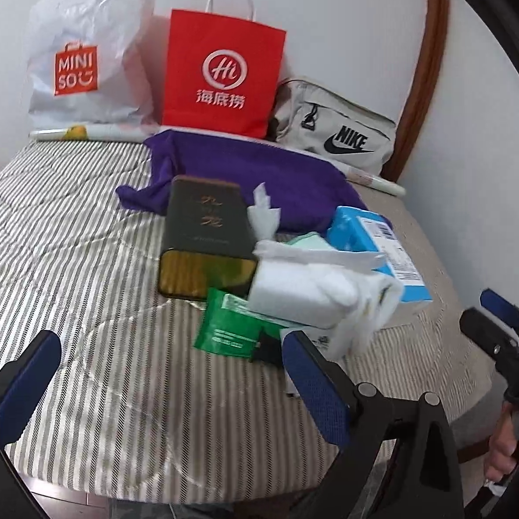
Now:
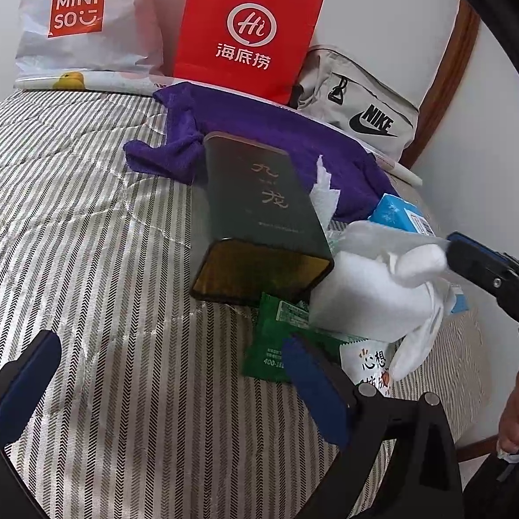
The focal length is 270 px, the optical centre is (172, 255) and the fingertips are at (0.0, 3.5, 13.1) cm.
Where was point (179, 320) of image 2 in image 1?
[149, 310]
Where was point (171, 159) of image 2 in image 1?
[150, 198]
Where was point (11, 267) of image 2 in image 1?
[35, 277]
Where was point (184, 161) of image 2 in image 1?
[160, 199]
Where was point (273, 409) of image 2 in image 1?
[220, 375]
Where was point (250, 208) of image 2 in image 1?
[192, 228]
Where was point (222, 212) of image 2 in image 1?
[170, 234]
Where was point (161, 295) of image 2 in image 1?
[138, 293]
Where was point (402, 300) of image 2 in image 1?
[320, 293]
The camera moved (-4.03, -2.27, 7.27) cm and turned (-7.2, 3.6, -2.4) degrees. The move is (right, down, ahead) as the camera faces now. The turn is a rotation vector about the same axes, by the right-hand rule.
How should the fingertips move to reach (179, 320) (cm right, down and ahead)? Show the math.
Match in image 1: (149, 310)
Lens distortion: small
Corrected for the turn = (149, 310) rotated by (7.2, -3.6, 2.4) degrees = (131, 274)
Parallax in x = 131 - 179 = -48 px
Pixels from centre = 131 - 172 = -41 px
Depth = (focal length * move right - pixels from centre * move ahead) / parallax = (270 * (-4.03) - (-41) * 7.27) / (-48) = (-1088.1 - (-298.07)) / (-48) = -790.03 / (-48) = 16.5 cm
Right of the camera = (x - centre x) * depth / focal length = (179 - 172) * 16.5 / 270 = 0.4 cm
Down from the camera = (y - centre y) * depth / focal length = (320 - 255) * 16.5 / 270 = 4.0 cm
From the fingertips = (right, down, depth) - fingertips = (0.4, 4.0, 16.5) - (0.0, 3.5, 13.1) = (0.4, 0.5, 3.4) cm
Would closing now pinch that exact spot? no
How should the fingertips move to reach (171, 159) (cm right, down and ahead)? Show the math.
Match in image 1: (150, 198)
Lens distortion: small
Corrected for the turn = (150, 198) rotated by (7.2, -3.6, 2.4) degrees = (135, 160)
Parallax in x = 135 - 171 = -36 px
Pixels from centre = 135 - 172 = -37 px
Depth = (focal length * move right - pixels from centre * move ahead) / parallax = (270 * (-4.03) - (-37) * 7.27) / (-36) = (-1088.1 - (-268.99)) / (-36) = -819.11 / (-36) = 22.8 cm
Right of the camera ~ -0.1 cm
Down from the camera ~ -8.5 cm
From the fingertips = (right, down, depth) - fingertips = (-0.1, -8.5, 22.8) - (0.0, 3.5, 13.1) = (-0.1, -12.0, 9.7) cm
Would closing now pinch that exact spot? no
